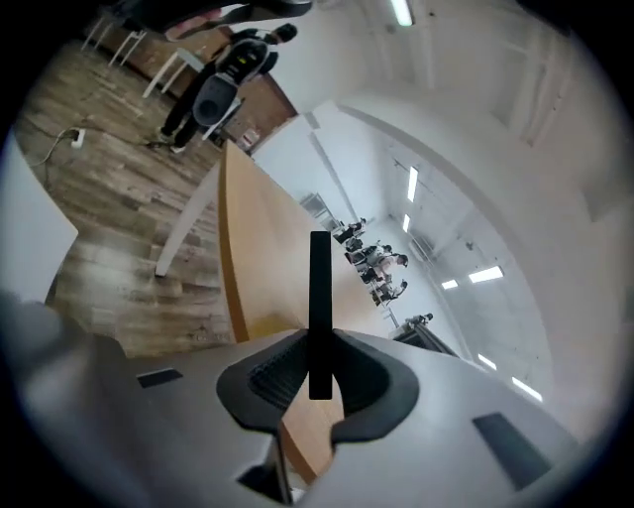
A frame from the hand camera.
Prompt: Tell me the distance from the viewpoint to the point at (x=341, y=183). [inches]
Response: 157 in

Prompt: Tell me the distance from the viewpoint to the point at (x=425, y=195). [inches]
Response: 142 in

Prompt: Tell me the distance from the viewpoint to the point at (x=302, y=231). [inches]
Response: 20 in

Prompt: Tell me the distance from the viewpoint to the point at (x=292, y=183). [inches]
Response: 139 in

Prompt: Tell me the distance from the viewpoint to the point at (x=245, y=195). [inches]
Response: 11 in

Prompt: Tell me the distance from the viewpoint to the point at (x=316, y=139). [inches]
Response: 107 in

